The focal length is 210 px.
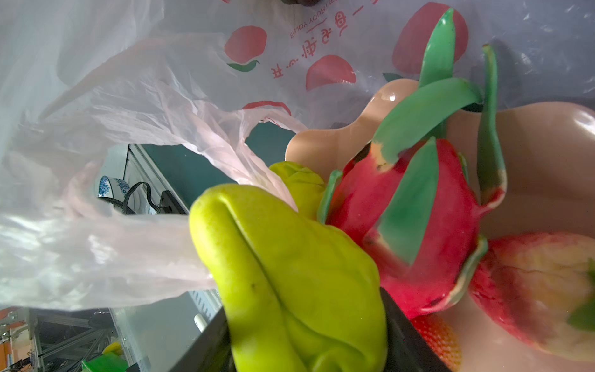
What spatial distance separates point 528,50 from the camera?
5.42 inches

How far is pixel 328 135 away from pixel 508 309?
14.3 cm

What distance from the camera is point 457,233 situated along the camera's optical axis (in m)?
0.101

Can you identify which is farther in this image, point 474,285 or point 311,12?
point 311,12

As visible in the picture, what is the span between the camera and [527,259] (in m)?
0.104

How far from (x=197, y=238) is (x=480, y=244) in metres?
0.131

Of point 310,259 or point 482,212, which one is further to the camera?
point 482,212

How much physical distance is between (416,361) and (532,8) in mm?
215

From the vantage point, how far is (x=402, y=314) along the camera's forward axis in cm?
7.9

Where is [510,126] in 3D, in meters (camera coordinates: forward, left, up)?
(0.111, -0.115, 0.030)

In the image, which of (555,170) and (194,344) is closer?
(194,344)

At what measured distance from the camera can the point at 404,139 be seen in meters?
0.103

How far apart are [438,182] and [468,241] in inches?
1.24

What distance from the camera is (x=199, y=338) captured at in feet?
0.237

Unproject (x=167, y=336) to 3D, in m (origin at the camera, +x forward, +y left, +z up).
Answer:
(0.492, 0.286, -0.309)

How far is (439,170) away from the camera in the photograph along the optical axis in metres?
0.101

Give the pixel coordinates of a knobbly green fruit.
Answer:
(277, 258)

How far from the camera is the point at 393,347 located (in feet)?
0.240
